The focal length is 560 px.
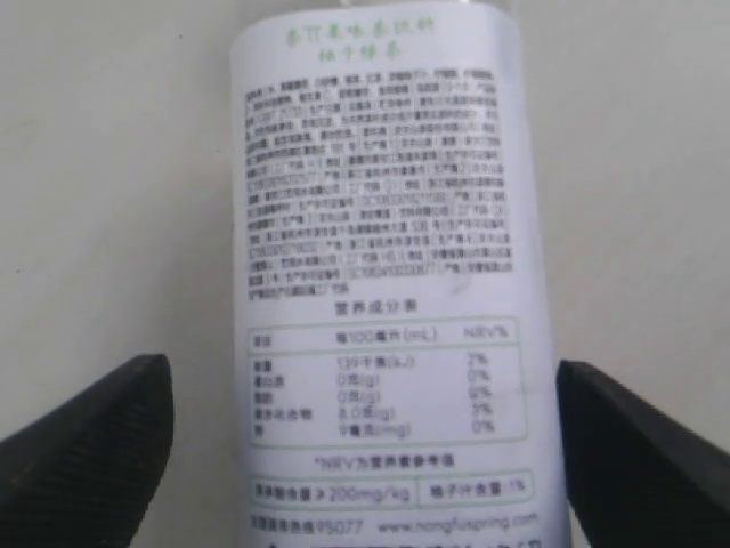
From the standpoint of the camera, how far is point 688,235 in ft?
0.509

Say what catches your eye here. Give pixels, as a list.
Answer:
- small clear plastic bottle [388, 228]

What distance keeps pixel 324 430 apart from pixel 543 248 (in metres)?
0.092

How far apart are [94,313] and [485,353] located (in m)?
0.123

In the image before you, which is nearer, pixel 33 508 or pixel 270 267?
pixel 33 508

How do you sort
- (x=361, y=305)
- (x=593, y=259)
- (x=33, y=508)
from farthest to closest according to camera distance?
(x=593, y=259) > (x=361, y=305) > (x=33, y=508)

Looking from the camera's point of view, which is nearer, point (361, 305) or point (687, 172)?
point (361, 305)

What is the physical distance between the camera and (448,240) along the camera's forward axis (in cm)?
9.4

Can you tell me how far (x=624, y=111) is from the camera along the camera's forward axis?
161 millimetres

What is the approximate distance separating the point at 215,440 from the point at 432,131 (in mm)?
109

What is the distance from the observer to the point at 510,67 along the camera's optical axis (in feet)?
0.348

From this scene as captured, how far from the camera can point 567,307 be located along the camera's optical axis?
0.155 metres

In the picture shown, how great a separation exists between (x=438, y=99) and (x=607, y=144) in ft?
0.275

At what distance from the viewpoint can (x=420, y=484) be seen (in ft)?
0.288

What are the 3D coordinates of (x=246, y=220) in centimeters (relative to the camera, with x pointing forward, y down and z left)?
(10.1, -0.5, 2.1)

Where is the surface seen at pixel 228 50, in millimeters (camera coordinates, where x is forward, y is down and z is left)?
(173, -61, 41)

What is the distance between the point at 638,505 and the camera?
0.087 meters

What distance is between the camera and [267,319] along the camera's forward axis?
0.315ft
